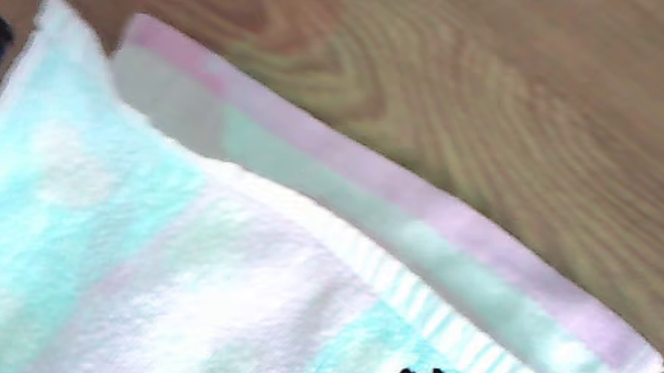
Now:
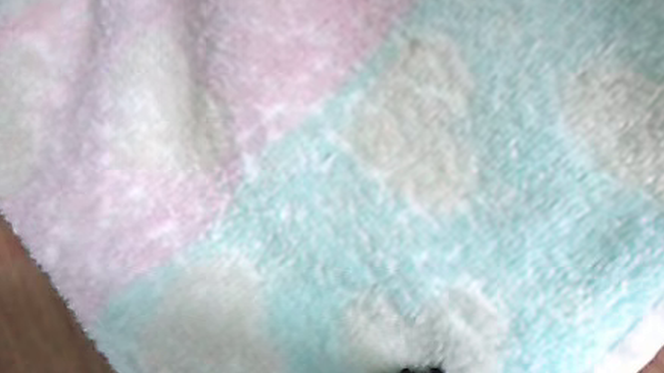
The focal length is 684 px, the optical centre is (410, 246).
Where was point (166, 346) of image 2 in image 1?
out of view
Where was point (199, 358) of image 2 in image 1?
out of view
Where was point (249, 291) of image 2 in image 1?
out of view
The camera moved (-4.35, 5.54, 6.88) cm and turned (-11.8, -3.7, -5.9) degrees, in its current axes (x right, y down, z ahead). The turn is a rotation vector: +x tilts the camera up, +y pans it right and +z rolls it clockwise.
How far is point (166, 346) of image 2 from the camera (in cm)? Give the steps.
Match in image 1: out of view, so can't triangulate
Estimated depth ≈ 14.9 cm
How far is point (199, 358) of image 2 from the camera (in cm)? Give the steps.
Match in image 1: out of view, so can't triangulate
Estimated depth ≈ 14.6 cm
